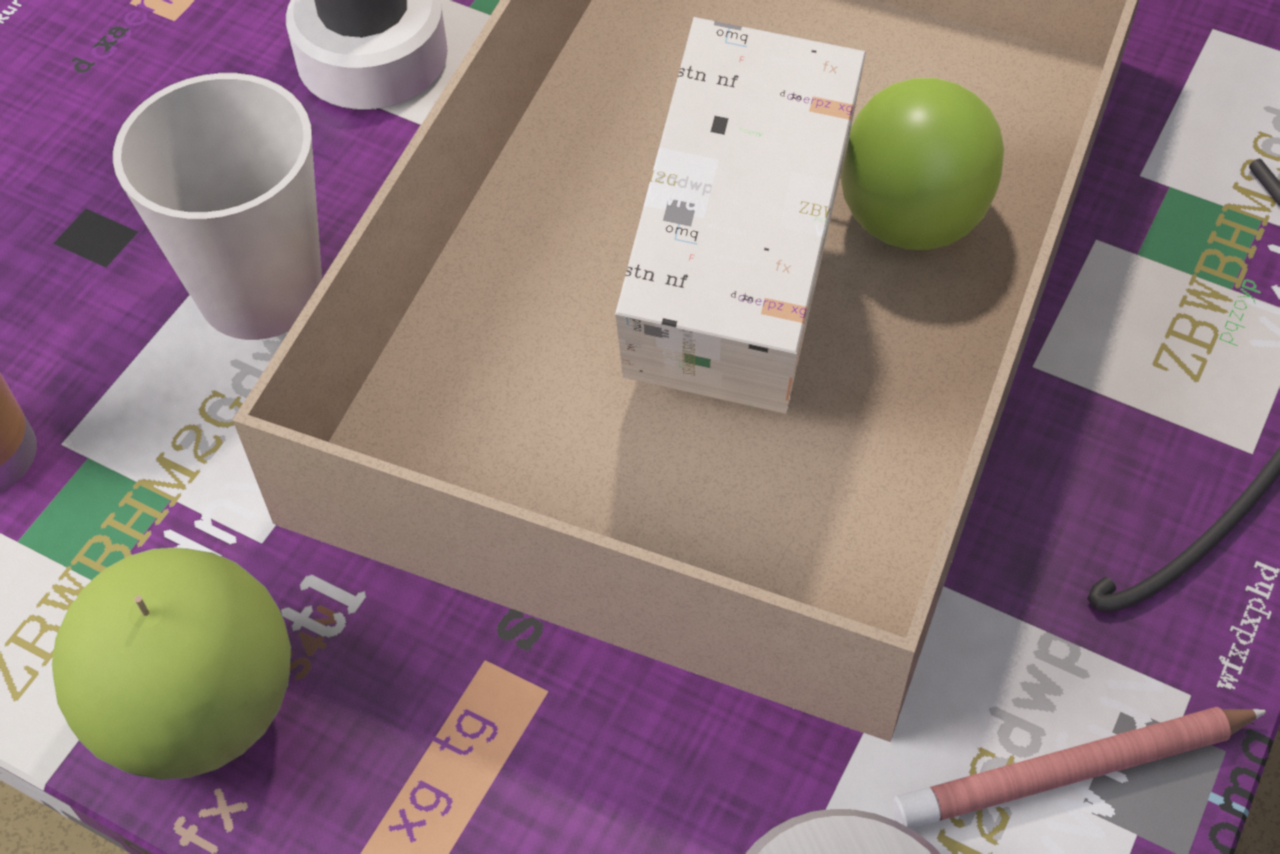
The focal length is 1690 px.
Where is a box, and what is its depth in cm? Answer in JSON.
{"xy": [737, 214], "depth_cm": 63.5}
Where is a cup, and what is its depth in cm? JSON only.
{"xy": [223, 168], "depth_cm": 72.8}
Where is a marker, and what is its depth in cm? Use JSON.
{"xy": [1069, 766], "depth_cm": 60.8}
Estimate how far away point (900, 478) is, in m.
0.688
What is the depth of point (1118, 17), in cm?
79.7
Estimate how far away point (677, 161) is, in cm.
64.2
